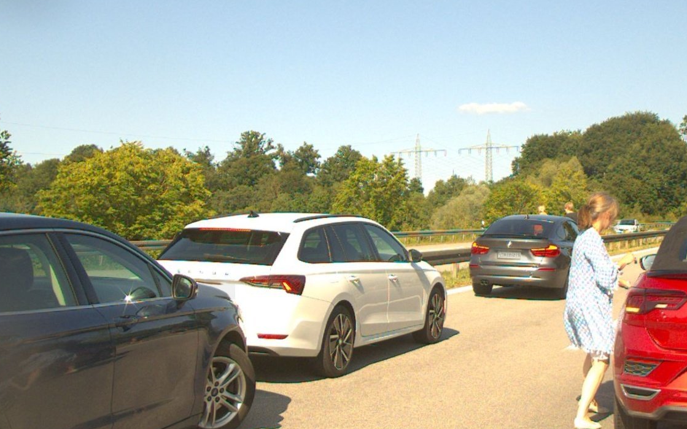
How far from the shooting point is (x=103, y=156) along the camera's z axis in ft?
157

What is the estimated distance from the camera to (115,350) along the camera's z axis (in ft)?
16.6

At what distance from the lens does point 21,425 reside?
4.33 m

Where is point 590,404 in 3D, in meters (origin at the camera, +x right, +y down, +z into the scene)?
(1.77, 1.30, 7.07)

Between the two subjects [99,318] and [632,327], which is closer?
[99,318]

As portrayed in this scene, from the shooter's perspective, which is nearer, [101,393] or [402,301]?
[101,393]

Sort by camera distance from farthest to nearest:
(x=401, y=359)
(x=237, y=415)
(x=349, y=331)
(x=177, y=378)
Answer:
(x=401, y=359) → (x=349, y=331) → (x=237, y=415) → (x=177, y=378)

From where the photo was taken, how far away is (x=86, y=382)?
4.84 metres

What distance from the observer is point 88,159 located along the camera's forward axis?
4894 centimetres

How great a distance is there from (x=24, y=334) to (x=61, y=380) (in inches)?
11.9

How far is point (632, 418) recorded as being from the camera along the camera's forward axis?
6090 millimetres

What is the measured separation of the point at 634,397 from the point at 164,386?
9.38ft

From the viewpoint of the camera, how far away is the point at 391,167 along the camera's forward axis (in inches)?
2993

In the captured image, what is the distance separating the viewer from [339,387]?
8.70 metres

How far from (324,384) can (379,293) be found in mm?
1405

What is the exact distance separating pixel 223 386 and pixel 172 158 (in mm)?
43149

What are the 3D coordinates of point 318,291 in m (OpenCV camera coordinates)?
(-0.22, 0.66, 8.83)

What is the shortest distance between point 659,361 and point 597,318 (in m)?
1.10

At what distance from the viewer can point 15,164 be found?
4060 centimetres

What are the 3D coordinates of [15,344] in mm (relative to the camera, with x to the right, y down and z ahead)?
(-1425, 540, 4358)

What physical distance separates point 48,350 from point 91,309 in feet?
1.75

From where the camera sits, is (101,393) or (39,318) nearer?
(39,318)

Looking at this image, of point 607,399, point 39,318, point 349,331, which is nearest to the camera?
point 39,318
